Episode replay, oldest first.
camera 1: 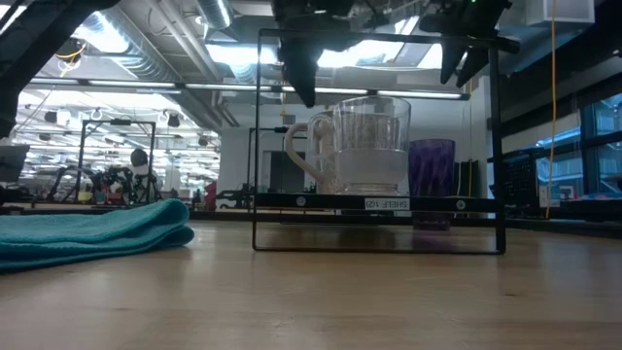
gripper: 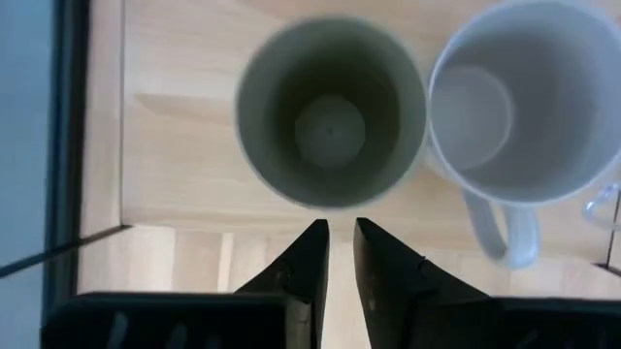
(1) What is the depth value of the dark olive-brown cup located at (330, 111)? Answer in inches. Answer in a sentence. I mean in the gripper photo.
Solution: Seen from the camera, the dark olive-brown cup located at (330, 111) lies at a depth of 9.4 inches.
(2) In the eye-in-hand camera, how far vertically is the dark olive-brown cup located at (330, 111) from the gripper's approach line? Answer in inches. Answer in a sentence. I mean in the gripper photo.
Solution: According to the wrist camera, the dark olive-brown cup located at (330, 111) sits relative to the claw's center line at 0.8 inches up.
